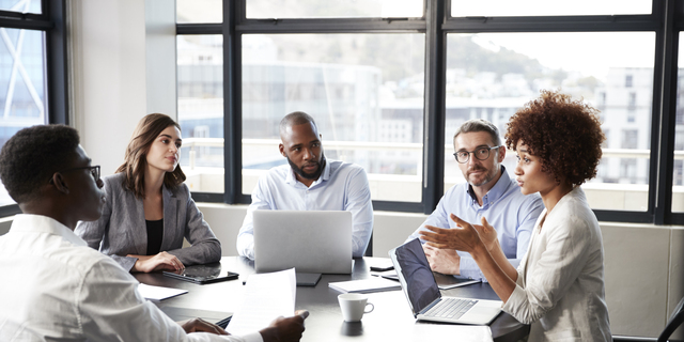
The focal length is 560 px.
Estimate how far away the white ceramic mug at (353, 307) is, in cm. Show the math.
Endpoints: (339, 306), (374, 306)
Physical size ~ 10.3 cm
Size in the image = 374 - 339 = 35 px
Depth = focal length * physical size / size in the image = 560 * 10.3 / 35 = 164.8 cm
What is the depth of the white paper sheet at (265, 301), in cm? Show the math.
Endpoints: (232, 314), (294, 314)
Physical size ~ 18.6 cm
Size in the image = 294 - 232 = 62 px
Depth = focal length * physical size / size in the image = 560 * 18.6 / 62 = 168.0 cm
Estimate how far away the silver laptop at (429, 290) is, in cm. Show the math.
Endpoints: (389, 251), (488, 325)
Physical size ~ 39.4 cm
Size in the image = sqrt((488 - 389)**2 + (325 - 251)**2) = 124 px
Depth = focal length * physical size / size in the image = 560 * 39.4 / 124 = 177.9 cm
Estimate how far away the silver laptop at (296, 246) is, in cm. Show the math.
Endpoints: (253, 243), (352, 244)
Physical size ~ 37.8 cm
Size in the image = sqrt((352 - 253)**2 + (244 - 243)**2) = 99 px
Depth = focal length * physical size / size in the image = 560 * 37.8 / 99 = 213.8 cm
